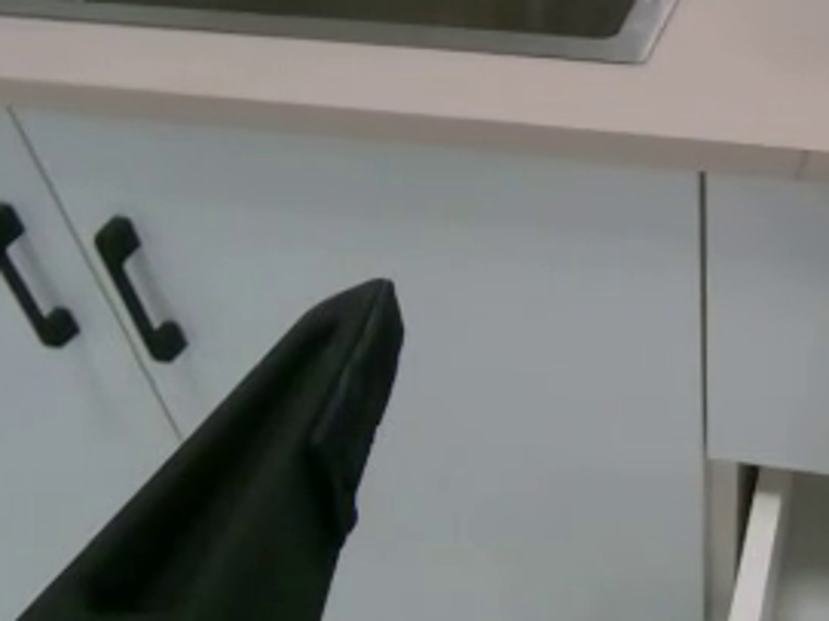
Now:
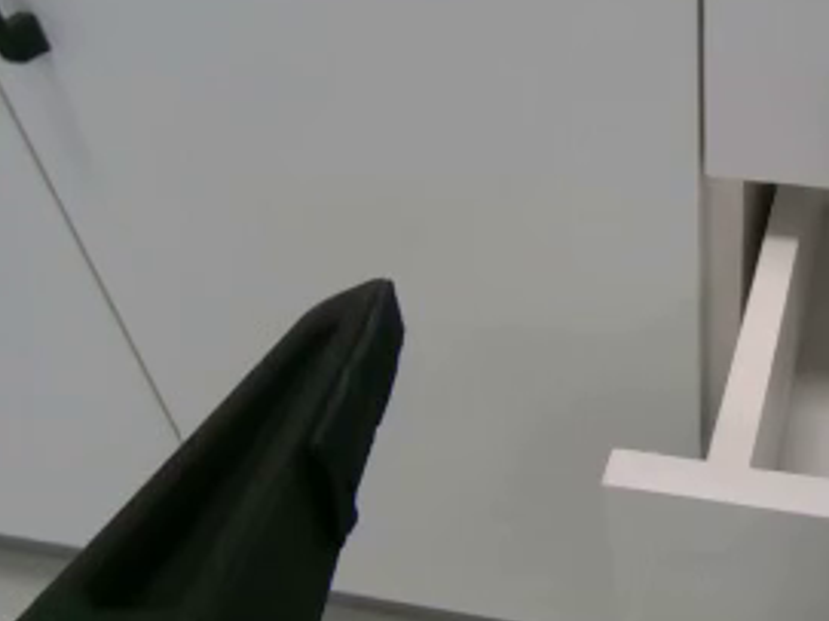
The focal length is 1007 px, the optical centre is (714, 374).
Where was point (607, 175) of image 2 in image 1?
[630, 454]
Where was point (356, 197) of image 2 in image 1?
[428, 455]
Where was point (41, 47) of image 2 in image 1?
[181, 345]
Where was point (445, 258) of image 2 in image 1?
[498, 498]
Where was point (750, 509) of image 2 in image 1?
out of view
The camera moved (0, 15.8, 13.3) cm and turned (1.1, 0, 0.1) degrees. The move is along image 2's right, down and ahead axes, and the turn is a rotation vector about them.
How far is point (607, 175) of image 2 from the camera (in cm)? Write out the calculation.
Same point in image 1: (630, 454)
Lens distortion: small
With the camera's turn undone = (630, 454) rotated by (-1.1, 0, -0.1) degrees = (630, 474)
Disparity in y = 474 - 175 = 299 px
Pixels from centre = 474 - 374 = 100 px
Depth = (focal length * move down - pixels from centre * move ahead) / disparity = (1007 * 15.8 - 100 * 13.3) / 299 = (15910.6 - 1330) / 299 = 14580.6 / 299 = 48.8 cm
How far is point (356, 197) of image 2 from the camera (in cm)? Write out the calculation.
Same point in image 1: (428, 455)
Lens distortion: small
With the camera's turn undone = (428, 455) rotated by (-1.1, 0, -0.1) degrees = (428, 475)
Disparity in y = 475 - 197 = 278 px
Pixels from centre = 475 - 374 = 101 px
Depth = (focal length * move down - pixels from centre * move ahead) / disparity = (1007 * 15.8 - 101 * 13.3) / 278 = (15910.6 - 1343.3) / 278 = 14567.3 / 278 = 52.4 cm
